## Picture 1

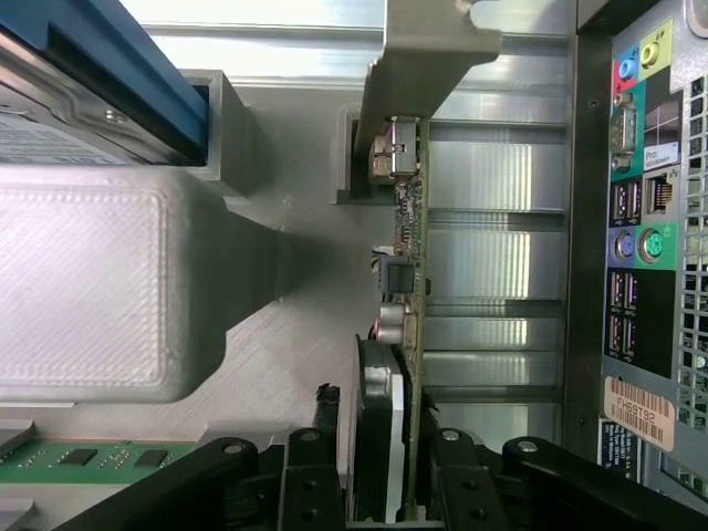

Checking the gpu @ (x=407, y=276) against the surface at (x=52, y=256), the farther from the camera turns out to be the gpu @ (x=407, y=276).
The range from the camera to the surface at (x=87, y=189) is 5.0 cm.
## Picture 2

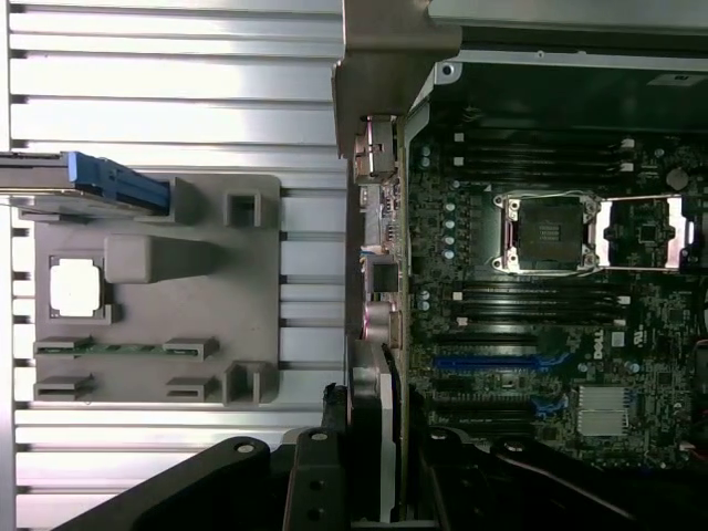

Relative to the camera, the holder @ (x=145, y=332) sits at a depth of 39.2 cm.
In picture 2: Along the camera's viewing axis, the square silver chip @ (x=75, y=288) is 37.3 cm out.
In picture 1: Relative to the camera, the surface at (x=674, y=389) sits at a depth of 14.5 cm.
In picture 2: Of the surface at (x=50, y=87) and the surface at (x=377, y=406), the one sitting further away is the surface at (x=50, y=87).
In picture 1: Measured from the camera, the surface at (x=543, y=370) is 19.9 cm away.
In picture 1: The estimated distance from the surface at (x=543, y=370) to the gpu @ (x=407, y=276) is 11.8 cm.
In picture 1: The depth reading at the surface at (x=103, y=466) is 17.1 cm.
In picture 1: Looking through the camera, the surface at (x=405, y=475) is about 11.4 cm away.
